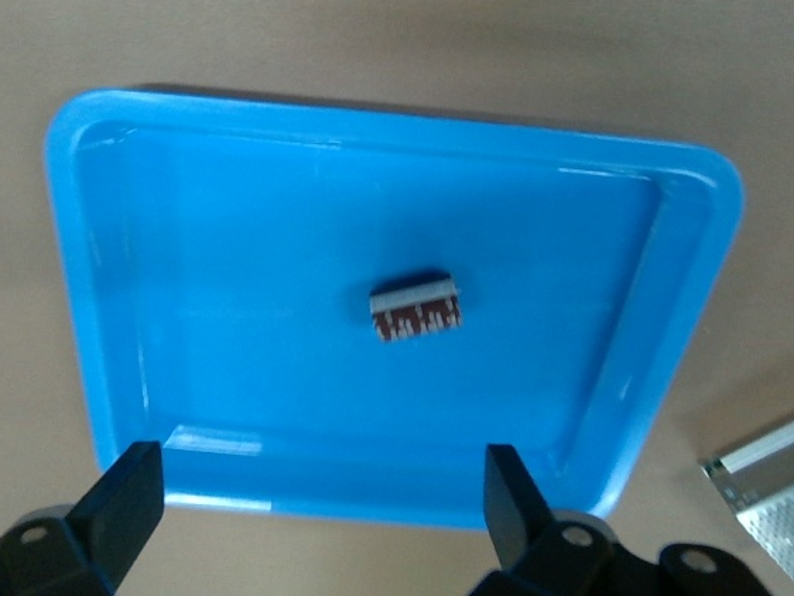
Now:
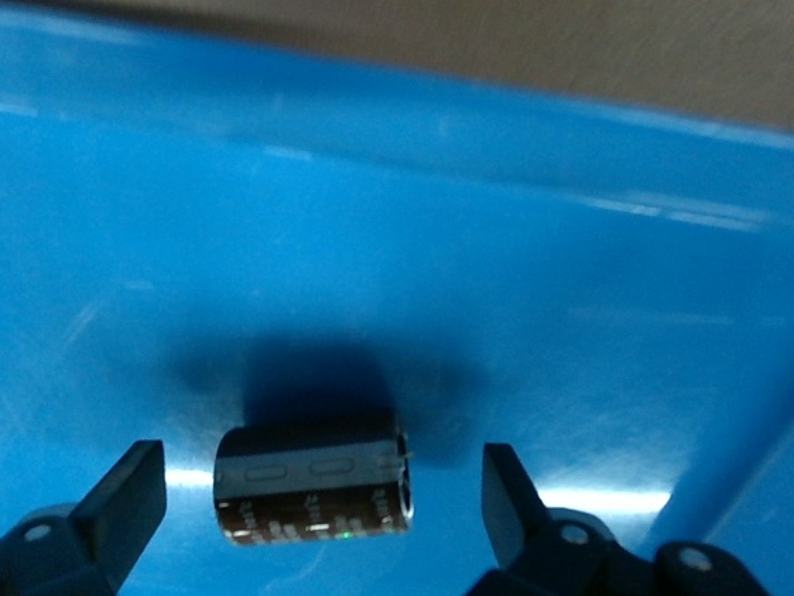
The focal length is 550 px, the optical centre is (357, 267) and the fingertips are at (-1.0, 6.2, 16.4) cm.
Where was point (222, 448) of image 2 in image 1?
[370, 294]
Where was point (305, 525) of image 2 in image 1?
[415, 319]
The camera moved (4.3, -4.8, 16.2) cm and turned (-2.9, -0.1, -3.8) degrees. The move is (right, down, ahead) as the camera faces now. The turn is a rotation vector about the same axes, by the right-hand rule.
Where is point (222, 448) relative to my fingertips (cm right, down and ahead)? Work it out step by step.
Match in image 1: (370, 294)
Lens distortion: small
Without the rotation = (370, 294) rotated by (2.9, 0.1, 3.8) degrees = (370, 267)
Shift in y = 267 - 448 = -181 px
Pixels from centre = 267 - 267 = 0 px
Depth = (focal length × move down - pixels from centre × move ahead) / shift = (550 × (-4.8) - 0 × 16.2) / (-181) = (-2640 - 0) / (-181) = -2640 / (-181) = 14.6 cm
Right of the camera = (x - centre x) × depth / focal length = (222 - 357) × 14.6 / 550 = -3.6 cm
Down from the camera = (y - centre y) × depth / focal length = (448 - 267) × 14.6 / 550 = 4.8 cm
From the fingertips = (right, down, depth) - fingertips = (-3.6, 4.8, 14.6) - (-1.0, 6.2, 16.4) = (-2.6, -1.4, -1.8) cm
Would closing now pinch that exact spot? maybe
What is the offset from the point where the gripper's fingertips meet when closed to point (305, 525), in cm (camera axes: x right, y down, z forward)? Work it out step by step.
Match in image 1: (415, 319)
Lens distortion: small
Without the rotation = (415, 319) rotated by (2.9, 0.1, 3.8) degrees = (413, 295)
Shift in y = 295 - 525 = -230 px
Pixels from centre = 295 - 267 = 28 px
Depth = (focal length × move down - pixels from centre × move ahead) / shift = (550 × (-4.8) - 28 × 16.2) / (-230) = (-2640 - 453.6) / (-230) = -3093.6 / (-230) = 13.5 cm
Right of the camera = (x - centre x) × depth / focal length = (305 - 357) × 13.5 / 550 = -1.3 cm
Down from the camera = (y - centre y) × depth / focal length = (525 - 267) × 13.5 / 550 = 6.3 cm
From the fingertips = (right, down, depth) - fingertips = (-1.3, 6.3, 13.5) - (-1.0, 6.2, 16.4) = (-0.3, 0.1, -2.9) cm
Would closing now pinch that exact spot? maybe
